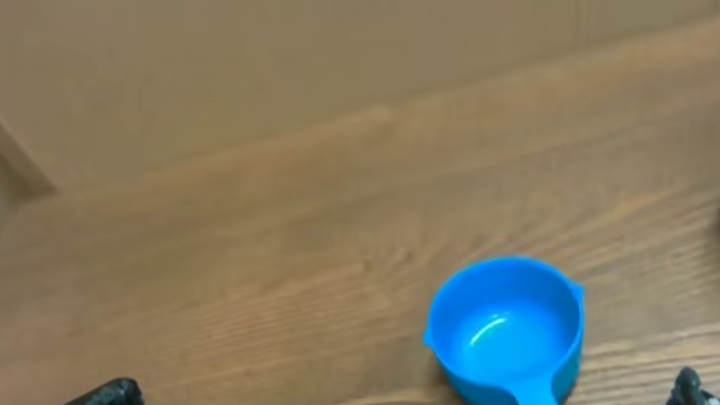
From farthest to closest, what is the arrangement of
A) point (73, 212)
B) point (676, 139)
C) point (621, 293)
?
point (73, 212) → point (676, 139) → point (621, 293)

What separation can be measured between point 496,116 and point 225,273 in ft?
0.979

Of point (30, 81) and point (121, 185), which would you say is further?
point (121, 185)

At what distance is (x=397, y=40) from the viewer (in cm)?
58.4

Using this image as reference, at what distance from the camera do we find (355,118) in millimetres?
622

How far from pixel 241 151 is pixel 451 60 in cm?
26.5

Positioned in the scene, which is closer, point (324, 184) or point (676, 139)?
point (676, 139)

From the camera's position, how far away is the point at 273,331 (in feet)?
1.347

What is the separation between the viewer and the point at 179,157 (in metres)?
0.685

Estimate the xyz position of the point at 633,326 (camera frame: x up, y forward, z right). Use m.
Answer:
(-0.075, 0.310, 0.166)

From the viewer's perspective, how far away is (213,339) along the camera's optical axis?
0.426 m

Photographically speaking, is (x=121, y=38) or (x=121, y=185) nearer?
(x=121, y=38)

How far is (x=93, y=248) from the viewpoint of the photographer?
1.941 feet

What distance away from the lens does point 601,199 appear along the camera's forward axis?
0.398 metres

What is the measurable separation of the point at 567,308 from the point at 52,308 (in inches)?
18.67

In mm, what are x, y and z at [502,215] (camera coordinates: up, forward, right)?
(-11, 421, 115)

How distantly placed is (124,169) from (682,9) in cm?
67.6

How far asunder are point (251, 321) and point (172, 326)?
75 millimetres

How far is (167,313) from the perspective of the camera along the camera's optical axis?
1.535 ft

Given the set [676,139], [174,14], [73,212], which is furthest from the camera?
[73,212]

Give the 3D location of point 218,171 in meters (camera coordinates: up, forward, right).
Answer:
(0.035, 0.633, -0.159)

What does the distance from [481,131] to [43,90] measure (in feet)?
1.602

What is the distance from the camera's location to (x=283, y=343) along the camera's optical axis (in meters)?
0.398
